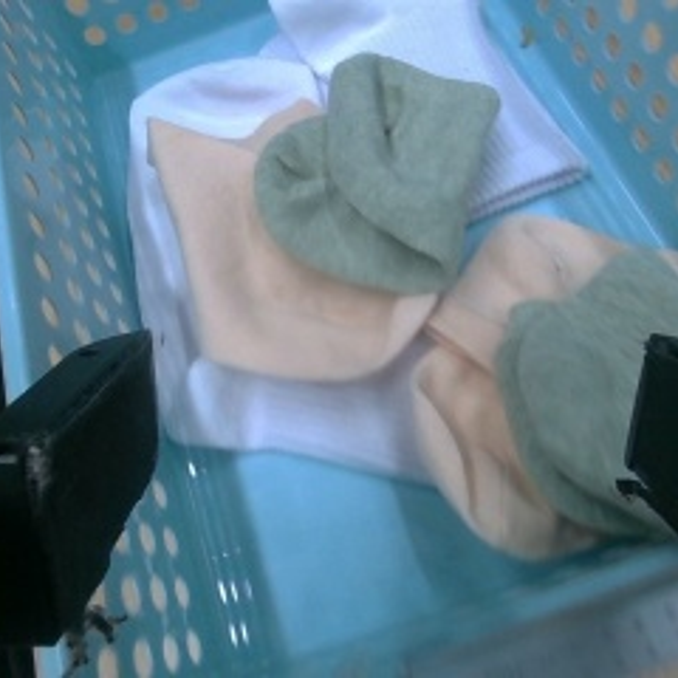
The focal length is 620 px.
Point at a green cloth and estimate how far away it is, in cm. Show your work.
Pixel: (368, 170)
Edges: (268, 145), (468, 195)
Span in the image = √((468 − 268)² + (195 − 145)²) = 206 px
Real span ≈ 7.0 cm
Distance from the camera = focal length × real span ÷ span in the image = 620 × 7.0 ÷ 206 = 21.1 cm
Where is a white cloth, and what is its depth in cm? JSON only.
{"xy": [227, 408], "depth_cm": 20.5}
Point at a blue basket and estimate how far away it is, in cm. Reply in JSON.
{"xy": [300, 569], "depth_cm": 19.5}
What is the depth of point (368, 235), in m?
0.204
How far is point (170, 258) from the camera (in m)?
0.229
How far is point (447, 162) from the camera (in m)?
0.205
